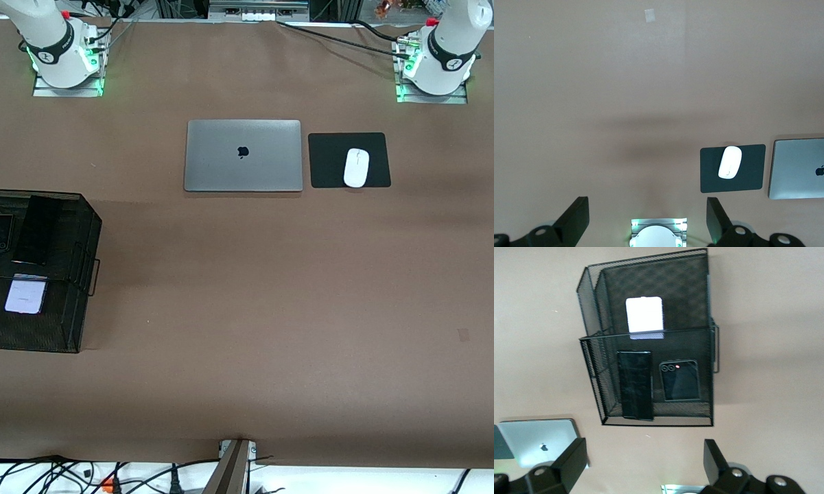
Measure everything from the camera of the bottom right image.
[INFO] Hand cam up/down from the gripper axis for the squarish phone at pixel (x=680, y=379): up
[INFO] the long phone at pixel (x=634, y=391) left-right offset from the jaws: 0.040 m left
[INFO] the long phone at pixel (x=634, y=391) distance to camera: 0.416 m
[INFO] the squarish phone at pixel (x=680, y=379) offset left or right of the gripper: 0.051 m right
